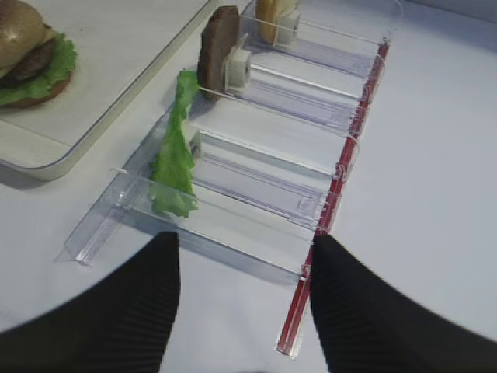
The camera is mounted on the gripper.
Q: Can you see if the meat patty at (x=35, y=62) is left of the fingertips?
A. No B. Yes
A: B
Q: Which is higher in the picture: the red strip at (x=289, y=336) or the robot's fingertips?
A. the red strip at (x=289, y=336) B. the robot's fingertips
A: B
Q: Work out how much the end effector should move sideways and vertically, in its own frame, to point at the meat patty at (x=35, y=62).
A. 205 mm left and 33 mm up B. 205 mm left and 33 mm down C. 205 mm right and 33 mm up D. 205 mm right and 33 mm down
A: A
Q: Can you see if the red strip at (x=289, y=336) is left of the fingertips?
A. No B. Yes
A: A
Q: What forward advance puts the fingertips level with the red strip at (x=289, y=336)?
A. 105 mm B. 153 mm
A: A
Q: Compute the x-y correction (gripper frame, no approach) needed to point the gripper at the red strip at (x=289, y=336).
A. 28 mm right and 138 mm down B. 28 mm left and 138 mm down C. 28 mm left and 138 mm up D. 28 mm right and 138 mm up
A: A
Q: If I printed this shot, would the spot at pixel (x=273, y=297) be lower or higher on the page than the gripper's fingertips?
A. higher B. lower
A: B
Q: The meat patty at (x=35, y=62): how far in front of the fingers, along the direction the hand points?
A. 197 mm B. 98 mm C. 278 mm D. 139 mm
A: C
